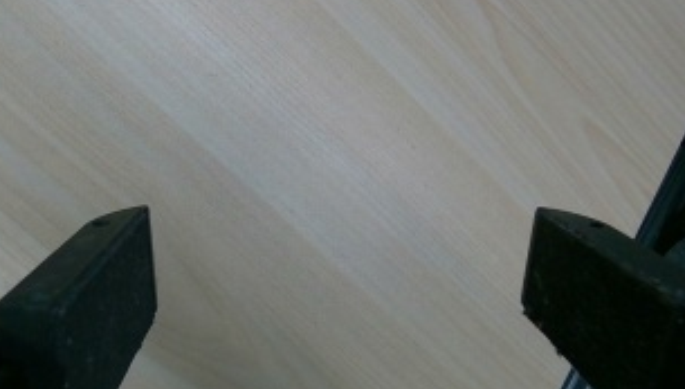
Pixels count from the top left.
In camera coordinates, point <115, 10> has a depth of 17.0 centimeters.
Looking through the camera, point <391, 381> is about 19.2 centimeters away.
The depth of point <324, 365> is 18.2 centimeters.
